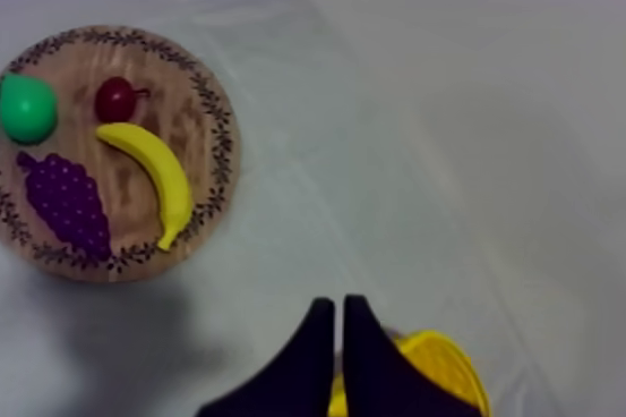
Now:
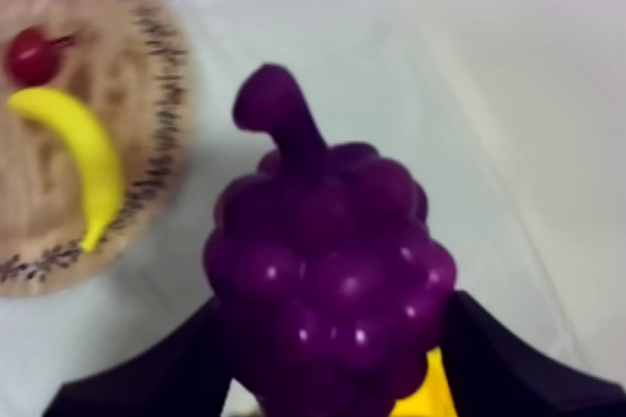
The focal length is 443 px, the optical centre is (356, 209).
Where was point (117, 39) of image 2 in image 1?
[178, 98]
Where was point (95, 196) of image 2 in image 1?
[173, 206]
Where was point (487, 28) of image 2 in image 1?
[444, 106]
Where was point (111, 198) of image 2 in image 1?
[185, 209]
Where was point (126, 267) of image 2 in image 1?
[186, 268]
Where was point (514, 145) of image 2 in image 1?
[467, 193]
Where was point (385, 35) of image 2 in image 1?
[369, 113]
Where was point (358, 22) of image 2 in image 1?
[349, 102]
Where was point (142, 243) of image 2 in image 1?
[199, 250]
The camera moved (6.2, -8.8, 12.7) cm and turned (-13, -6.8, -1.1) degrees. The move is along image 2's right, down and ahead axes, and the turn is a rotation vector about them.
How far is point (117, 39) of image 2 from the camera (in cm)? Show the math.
Same point in image 1: (178, 98)
Lens distortion: too large to triangulate
Estimated depth ~ 32.1 cm
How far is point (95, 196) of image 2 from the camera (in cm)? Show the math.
Same point in image 1: (173, 206)
Lens distortion: too large to triangulate
Estimated depth ~ 28.0 cm
